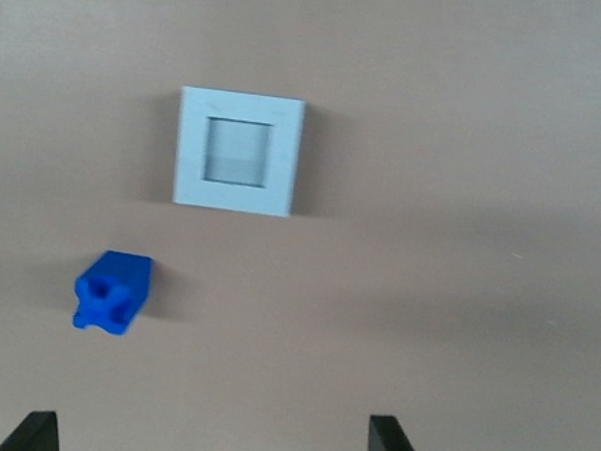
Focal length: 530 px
Operator: How far off is the point at 180,176 from whoever took this picture?
(A) 405mm
(B) 256mm
(C) 1017mm
(D) 642mm
Robot: A
Operator: Range to the point at 309,428?
(A) 828mm
(B) 554mm
(C) 371mm
(D) 248mm
Robot: B
Operator: What distance is the point at 563,78 from the camera at?
(A) 1031mm
(B) 4824mm
(C) 477mm
(D) 2230mm
Robot: C
Operator: Need depth of the point at 165,305 from the camera.
(A) 514mm
(B) 292mm
(C) 906mm
Robot: A
Operator: What distance is the point at 417,339 from the camera at?
(A) 341mm
(B) 533mm
Robot: B
Operator: How far away from the viewer does the point at 15,183 sit?
(A) 477mm
(B) 4784mm
(C) 1029mm
(D) 2219mm
Robot: A
Operator: What's the depth to the point at 242,85?
(A) 763mm
(B) 466mm
Robot: B
Operator: Measure the point at 180,176 to the point at 15,183, straight line.
(A) 101mm
(B) 54mm
(C) 354mm
(D) 189mm
Robot: D
